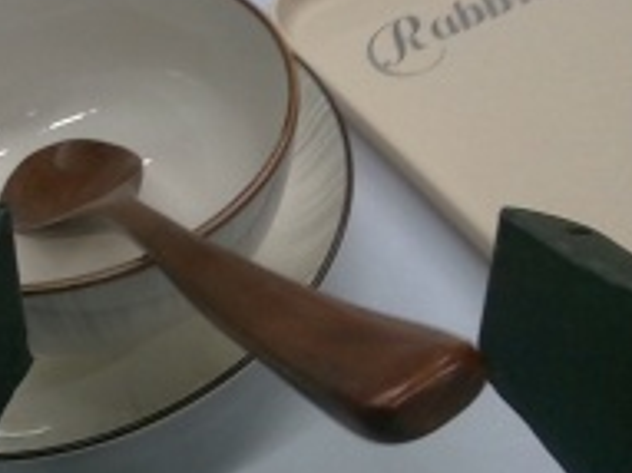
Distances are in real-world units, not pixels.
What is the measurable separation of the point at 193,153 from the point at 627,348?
0.523 feet

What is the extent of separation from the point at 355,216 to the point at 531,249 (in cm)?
14.1

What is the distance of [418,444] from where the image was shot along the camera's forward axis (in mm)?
194

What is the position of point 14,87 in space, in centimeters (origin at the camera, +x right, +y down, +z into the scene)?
(-9.2, -4.6, 21.1)

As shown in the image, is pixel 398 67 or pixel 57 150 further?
pixel 398 67

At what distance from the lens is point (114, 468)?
0.186 metres

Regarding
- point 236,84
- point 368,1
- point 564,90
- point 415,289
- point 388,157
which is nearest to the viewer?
point 236,84

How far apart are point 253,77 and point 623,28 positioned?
0.174 metres

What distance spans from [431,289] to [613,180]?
74 mm

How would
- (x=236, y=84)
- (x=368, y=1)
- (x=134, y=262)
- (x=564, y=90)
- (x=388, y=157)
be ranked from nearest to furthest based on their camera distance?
(x=134, y=262), (x=236, y=84), (x=388, y=157), (x=564, y=90), (x=368, y=1)

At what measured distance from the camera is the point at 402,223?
9.51 inches

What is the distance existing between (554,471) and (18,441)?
0.442 ft

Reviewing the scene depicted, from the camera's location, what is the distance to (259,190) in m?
0.154

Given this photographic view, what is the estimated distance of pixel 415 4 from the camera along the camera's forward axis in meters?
0.310

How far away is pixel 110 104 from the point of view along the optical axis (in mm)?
219

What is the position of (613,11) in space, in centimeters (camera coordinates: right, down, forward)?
(11.5, -8.8, 30.6)

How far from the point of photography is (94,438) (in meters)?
0.160

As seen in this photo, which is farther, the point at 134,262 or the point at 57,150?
the point at 57,150

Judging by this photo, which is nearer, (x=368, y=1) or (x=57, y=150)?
(x=57, y=150)

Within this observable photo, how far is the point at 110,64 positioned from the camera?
0.701ft

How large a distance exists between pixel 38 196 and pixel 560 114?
181mm

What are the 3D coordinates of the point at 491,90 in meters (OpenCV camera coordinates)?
(0.062, -0.053, 0.277)

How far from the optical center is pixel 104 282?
0.453 ft
